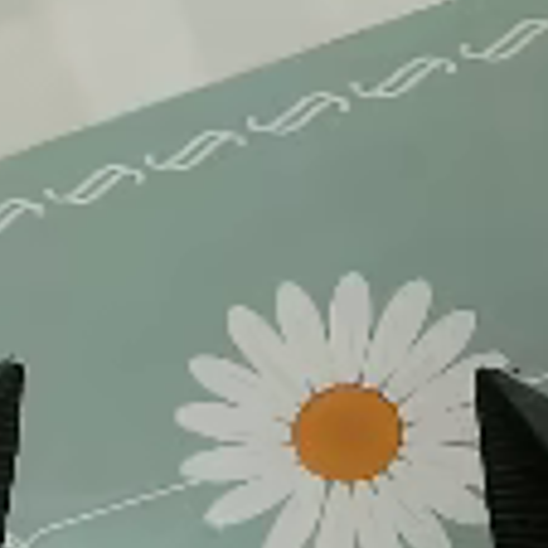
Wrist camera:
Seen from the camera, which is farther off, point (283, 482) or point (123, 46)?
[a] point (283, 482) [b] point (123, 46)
[a] point (283, 482)

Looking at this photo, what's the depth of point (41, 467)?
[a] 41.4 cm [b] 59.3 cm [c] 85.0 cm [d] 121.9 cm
[a] 41.4 cm

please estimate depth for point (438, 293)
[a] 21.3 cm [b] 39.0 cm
[b] 39.0 cm

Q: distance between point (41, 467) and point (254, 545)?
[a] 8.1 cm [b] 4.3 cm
[a] 8.1 cm

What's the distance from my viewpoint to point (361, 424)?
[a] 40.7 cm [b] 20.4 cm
[a] 40.7 cm

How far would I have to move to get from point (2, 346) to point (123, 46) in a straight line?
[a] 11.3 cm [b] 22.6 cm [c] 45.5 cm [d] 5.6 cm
[a] 11.3 cm

